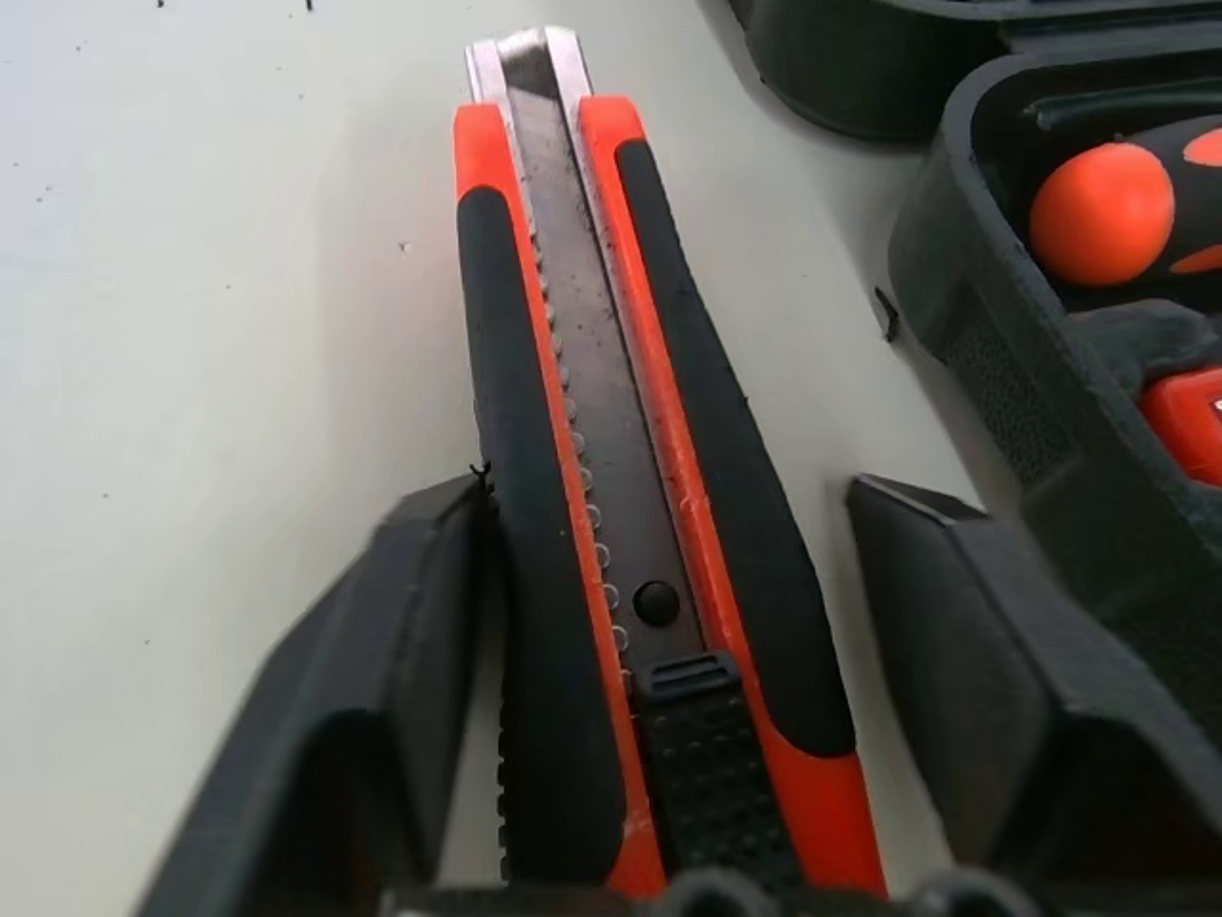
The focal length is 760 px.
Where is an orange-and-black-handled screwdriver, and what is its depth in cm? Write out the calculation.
Pixel: (1127, 211)
Endpoints: (1120, 142), (1140, 279)
Size in pixels = sqrt((1140 - 1120)**2 + (279 - 142)**2) = 138 px
Physical size ~ 2.0 cm
Depth = focal length * physical size / size in pixels = 760 * 2.0 / 138 = 11.0 cm
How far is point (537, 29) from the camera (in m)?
0.13
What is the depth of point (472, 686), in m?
0.09
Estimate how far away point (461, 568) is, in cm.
8.5
